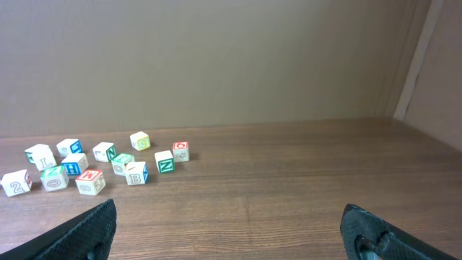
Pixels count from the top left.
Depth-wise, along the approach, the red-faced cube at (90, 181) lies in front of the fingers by 9.3 inches.
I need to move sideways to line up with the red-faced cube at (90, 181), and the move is 9.0 inches left.
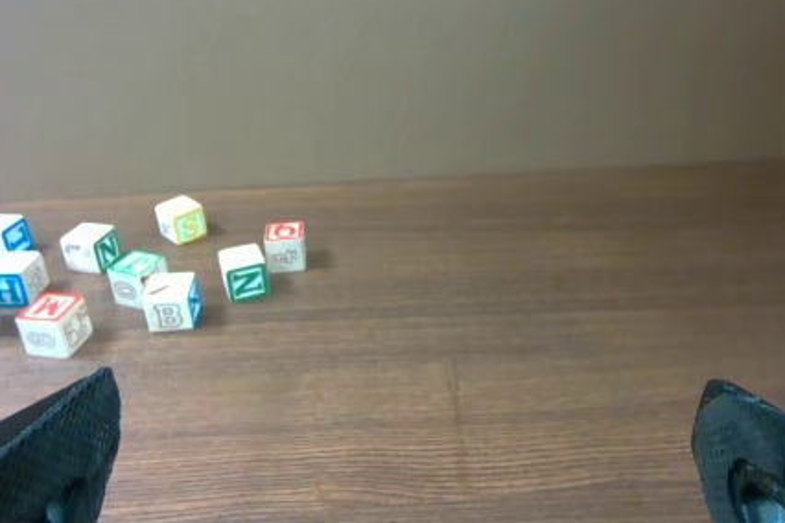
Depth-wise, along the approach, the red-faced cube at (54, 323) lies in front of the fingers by 9.3 inches.
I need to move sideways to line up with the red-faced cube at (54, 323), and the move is 9.0 inches left.
